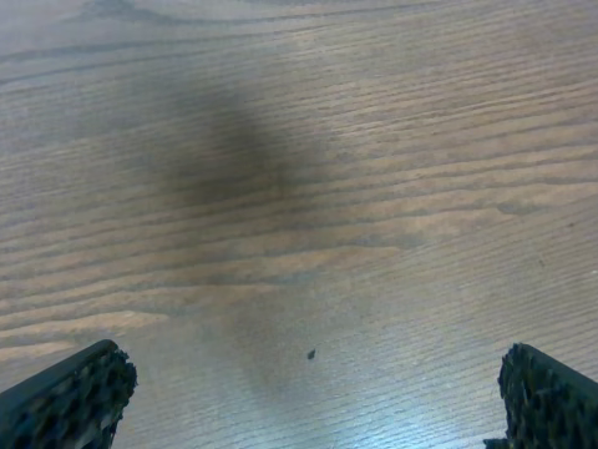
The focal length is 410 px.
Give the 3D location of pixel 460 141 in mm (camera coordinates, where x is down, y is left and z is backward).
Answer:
(-62, -121, -298)

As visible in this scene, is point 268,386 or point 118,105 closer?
point 268,386

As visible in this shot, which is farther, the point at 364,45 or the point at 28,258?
the point at 364,45

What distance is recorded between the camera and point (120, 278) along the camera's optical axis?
0.887 feet

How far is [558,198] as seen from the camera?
0.286 meters

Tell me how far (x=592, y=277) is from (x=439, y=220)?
0.114 meters

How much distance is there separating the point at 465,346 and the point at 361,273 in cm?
8.2

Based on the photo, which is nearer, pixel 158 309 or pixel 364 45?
pixel 158 309

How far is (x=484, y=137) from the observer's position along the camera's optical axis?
29.9cm

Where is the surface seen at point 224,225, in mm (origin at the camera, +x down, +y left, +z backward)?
(0, 50, -280)

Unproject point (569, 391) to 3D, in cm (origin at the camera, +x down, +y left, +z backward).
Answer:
(3.1, -5.1, -7.3)

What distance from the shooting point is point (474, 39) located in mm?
321

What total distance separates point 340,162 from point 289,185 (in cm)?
4.1

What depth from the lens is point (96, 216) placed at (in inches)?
11.07

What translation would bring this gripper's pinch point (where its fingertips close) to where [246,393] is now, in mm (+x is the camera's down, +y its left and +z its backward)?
(71, 36, -157)

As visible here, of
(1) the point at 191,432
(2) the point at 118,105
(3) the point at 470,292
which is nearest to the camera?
(1) the point at 191,432

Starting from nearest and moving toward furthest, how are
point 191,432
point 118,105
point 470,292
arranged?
point 191,432, point 470,292, point 118,105

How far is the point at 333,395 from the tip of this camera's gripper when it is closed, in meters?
0.174

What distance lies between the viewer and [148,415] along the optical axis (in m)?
0.249

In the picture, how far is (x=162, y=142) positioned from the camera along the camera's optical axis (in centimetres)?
29.6

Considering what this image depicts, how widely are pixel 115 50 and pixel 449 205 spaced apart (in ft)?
0.910

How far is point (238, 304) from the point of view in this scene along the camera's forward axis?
10.48 inches

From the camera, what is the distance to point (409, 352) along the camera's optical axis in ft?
0.849

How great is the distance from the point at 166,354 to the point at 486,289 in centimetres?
21.5

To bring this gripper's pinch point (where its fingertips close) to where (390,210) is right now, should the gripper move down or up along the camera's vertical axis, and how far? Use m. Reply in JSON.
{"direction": "up", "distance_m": 0.044}

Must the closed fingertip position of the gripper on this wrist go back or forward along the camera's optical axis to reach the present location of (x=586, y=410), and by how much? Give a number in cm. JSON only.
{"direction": "back", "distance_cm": 2.7}

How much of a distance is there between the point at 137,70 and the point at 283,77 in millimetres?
110
